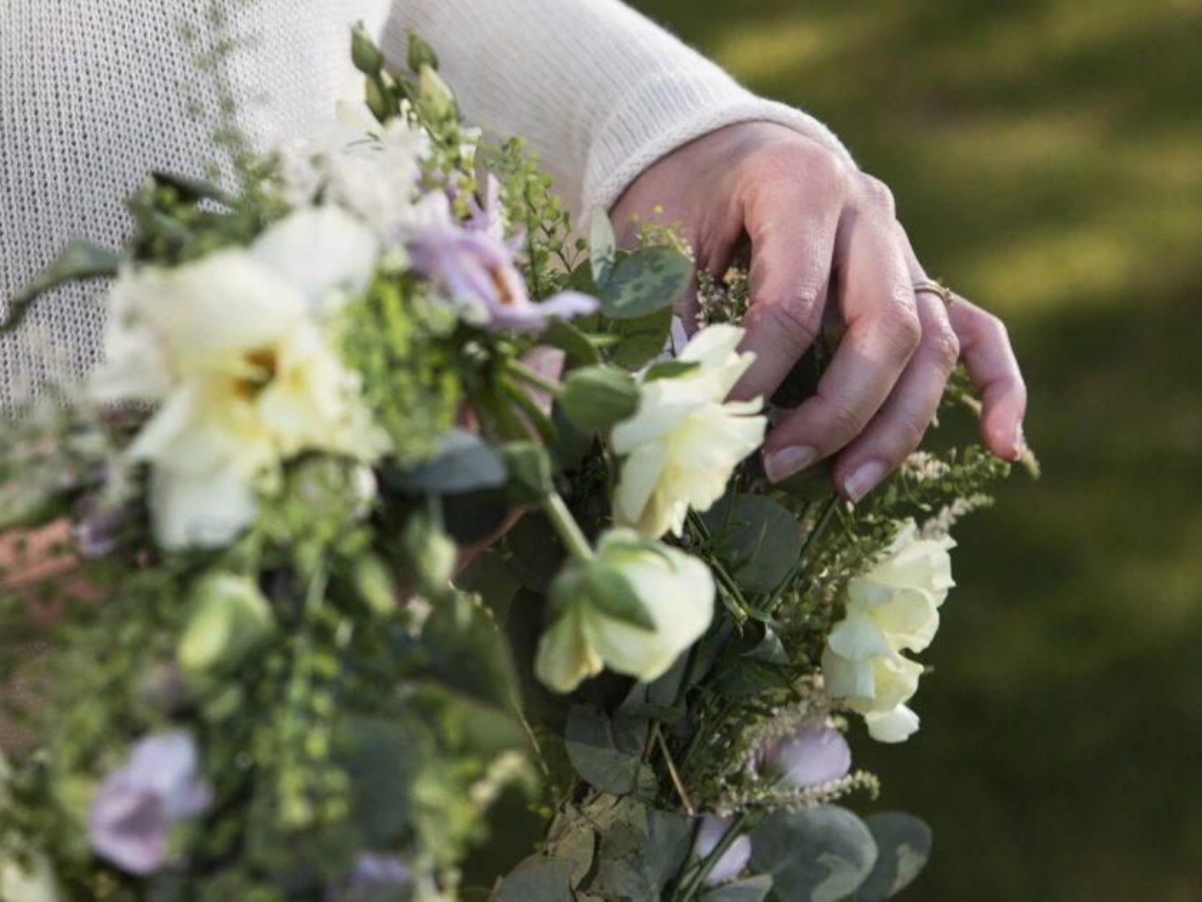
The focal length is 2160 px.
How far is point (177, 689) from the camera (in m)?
0.550
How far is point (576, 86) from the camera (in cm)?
95.5
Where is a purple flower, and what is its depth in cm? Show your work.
Location: (482, 266)
Edge pixels: (416, 212), (566, 316)
Apparent size = sqrt((566 - 416)^2 + (316 - 212)^2) = 183 px
Actual size: about 5.0 cm
Distance from the camera = focal length * actual size / apparent size = 2160 * 5.0 / 183 = 59.0 cm
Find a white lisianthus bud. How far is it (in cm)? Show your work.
Location: (889, 633)
Edge pixels: (872, 735), (915, 528)
Apparent size = sqrt((915 - 872)^2 + (735 - 528)^2) = 211 px
Actual size: about 7.5 cm
Distance from the camera = focal length * actual size / apparent size = 2160 * 7.5 / 211 = 76.8 cm
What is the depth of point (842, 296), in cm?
82.9
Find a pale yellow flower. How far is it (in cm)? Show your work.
Location: (239, 370)
Edge pixels: (157, 541), (315, 210)
Apparent size = sqrt((315 - 157)^2 + (541 - 210)^2) = 367 px
Actual size: about 9.3 cm
Distance from the camera = focal length * actual size / apparent size = 2160 * 9.3 / 367 = 54.7 cm
